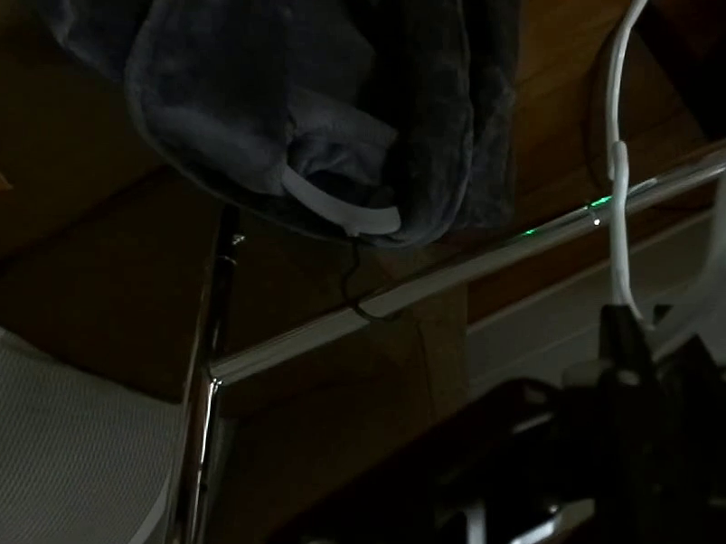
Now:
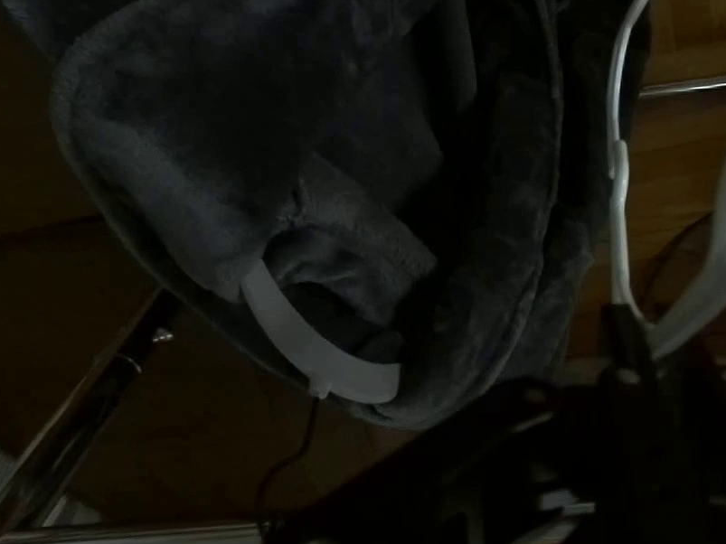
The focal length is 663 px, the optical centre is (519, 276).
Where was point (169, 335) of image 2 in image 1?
[242, 237]
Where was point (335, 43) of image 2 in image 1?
[272, 1]
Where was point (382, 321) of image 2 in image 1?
[375, 182]
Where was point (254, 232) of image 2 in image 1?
[278, 147]
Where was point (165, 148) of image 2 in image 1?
[206, 112]
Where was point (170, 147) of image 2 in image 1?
[209, 111]
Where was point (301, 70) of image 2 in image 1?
[260, 30]
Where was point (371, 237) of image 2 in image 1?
[346, 128]
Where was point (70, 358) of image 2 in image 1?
[152, 302]
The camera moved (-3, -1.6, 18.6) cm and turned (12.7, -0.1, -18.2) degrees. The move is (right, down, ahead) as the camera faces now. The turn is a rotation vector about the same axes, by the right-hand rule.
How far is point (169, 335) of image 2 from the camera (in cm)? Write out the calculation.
In image 1: (242, 237)
Lens distortion: small
With the camera's turn undone = (242, 237) rotated by (-12.7, 0.1, 18.2) degrees = (247, 298)
Parallax in x = 247 - 169 = 78 px
Pixels from centre = 247 - 519 = -272 px
Depth = (focal length × move right - pixels from centre × move ahead) / parallax = (663 × (-3) - (-272) × 18.6) / 78 = (-1989 - (-5059.2)) / 78 = 3070.2 / 78 = 39.4 cm
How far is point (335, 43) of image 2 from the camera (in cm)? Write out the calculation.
In image 1: (272, 1)
Lens distortion: small
With the camera's turn undone = (272, 1) rotated by (-12.7, 0.1, 18.2) degrees = (360, 102)
Parallax in y = 102 - 43 = 59 px
Pixels from centre = 102 - 276 = -174 px
Depth = (focal length × move down - pixels from centre × move ahead) / parallax = (663 × (-1.6) - (-174) × 18.6) / 59 = (-1060.8 - (-3236.4)) / 59 = 2175.6 / 59 = 36.9 cm
